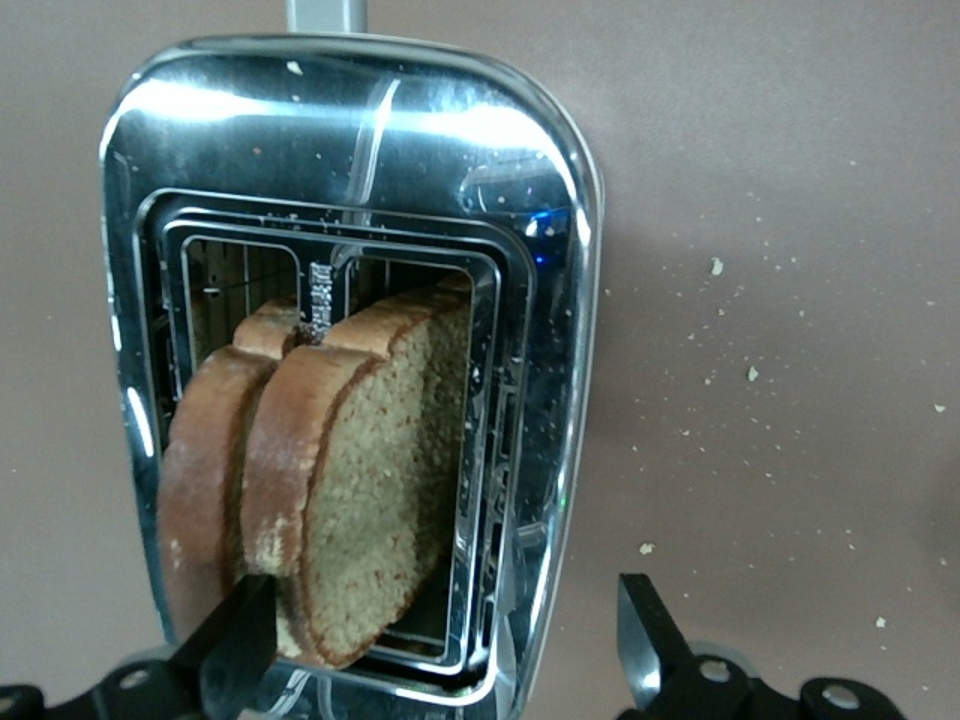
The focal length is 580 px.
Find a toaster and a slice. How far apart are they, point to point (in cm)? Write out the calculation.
Toaster: at (335, 173), depth: about 15.2 cm
Slice: at (354, 434), depth: about 14.9 cm
Offset across the image: about 6.8 cm
Depth offset = 15.2 - 14.9 = 0.3 cm
Total distance = sqrt(offset across the image^2 + depth offset^2) = sqrt(6.8^2 + 0.3^2) = 6.8 cm
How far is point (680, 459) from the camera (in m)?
0.355
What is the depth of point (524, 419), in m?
0.167
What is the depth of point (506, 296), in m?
0.157
